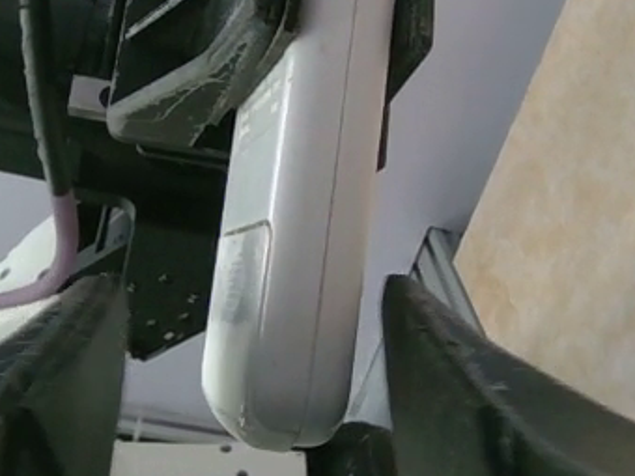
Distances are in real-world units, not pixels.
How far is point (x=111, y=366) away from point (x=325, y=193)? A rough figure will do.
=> It comes to 4 centimetres.
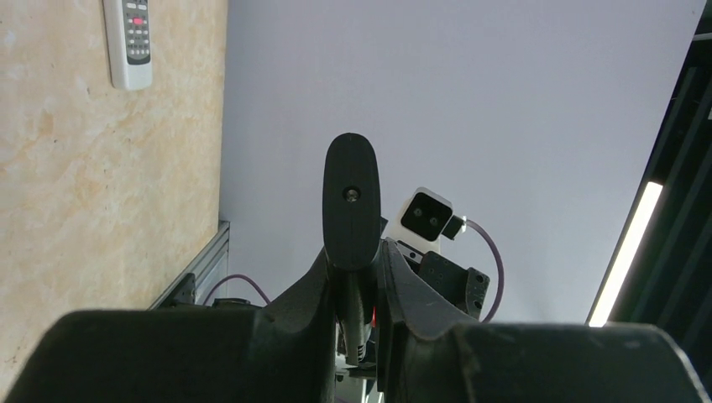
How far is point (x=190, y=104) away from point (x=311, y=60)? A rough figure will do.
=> It comes to 28 centimetres.
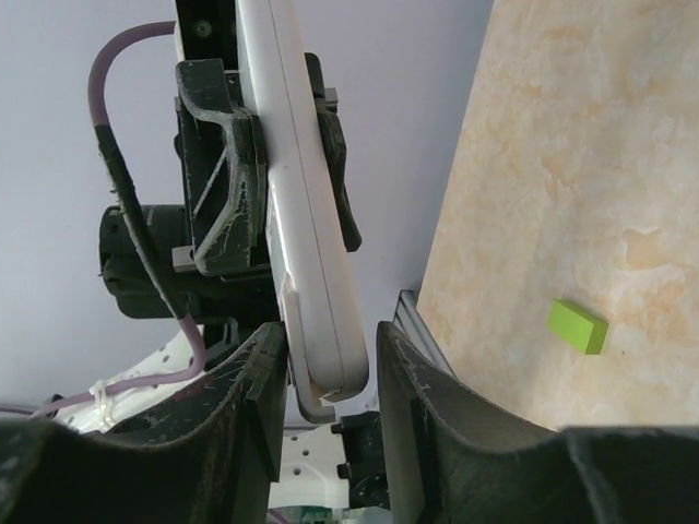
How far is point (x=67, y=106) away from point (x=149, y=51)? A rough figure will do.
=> It comes to 12 centimetres.
